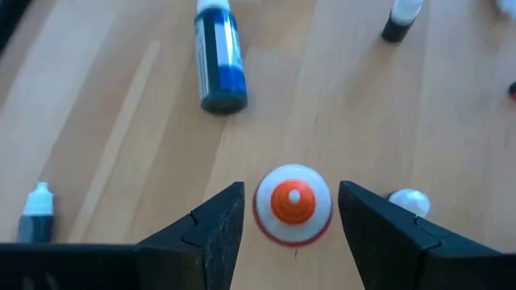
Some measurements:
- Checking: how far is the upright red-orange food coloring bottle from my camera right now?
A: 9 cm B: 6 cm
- A
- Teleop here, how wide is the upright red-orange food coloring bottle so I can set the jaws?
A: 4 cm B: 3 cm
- B
